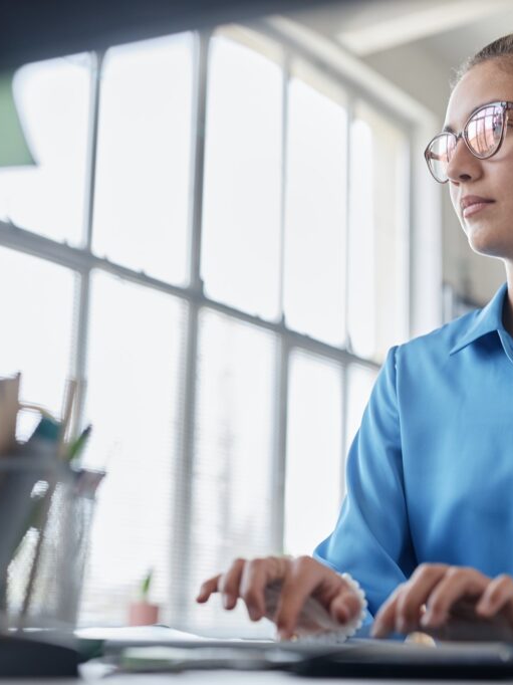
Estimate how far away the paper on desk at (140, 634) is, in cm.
84.9
